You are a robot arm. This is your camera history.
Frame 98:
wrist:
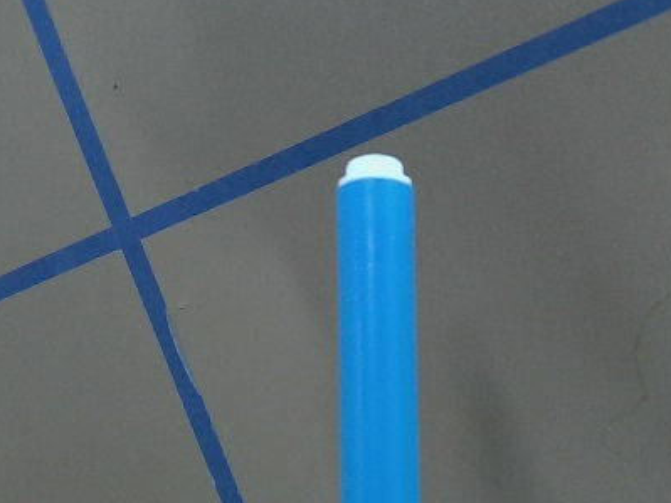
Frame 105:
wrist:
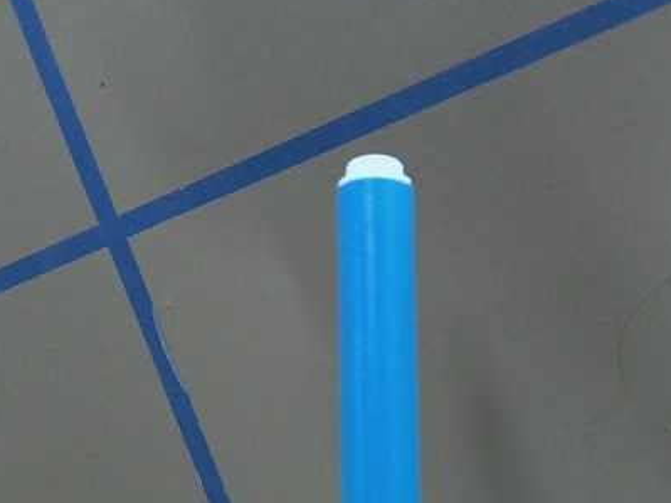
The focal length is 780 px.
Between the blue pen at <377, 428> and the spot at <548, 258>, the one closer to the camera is the blue pen at <377, 428>.
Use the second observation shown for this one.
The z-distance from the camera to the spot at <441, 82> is 29 centimeters.
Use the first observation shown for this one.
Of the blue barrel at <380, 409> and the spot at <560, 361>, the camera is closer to the blue barrel at <380, 409>.
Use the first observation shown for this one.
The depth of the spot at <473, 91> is 29 centimeters.
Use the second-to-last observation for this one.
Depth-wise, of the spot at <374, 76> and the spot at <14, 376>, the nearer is the spot at <374, 76>.
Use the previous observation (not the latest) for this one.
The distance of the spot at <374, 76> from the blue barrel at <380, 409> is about 18 centimeters.
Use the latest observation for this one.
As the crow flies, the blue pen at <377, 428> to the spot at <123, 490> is 23 centimeters.
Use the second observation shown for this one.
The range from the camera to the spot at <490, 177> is 29 centimeters.
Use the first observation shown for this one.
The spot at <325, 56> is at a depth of 30 centimeters.
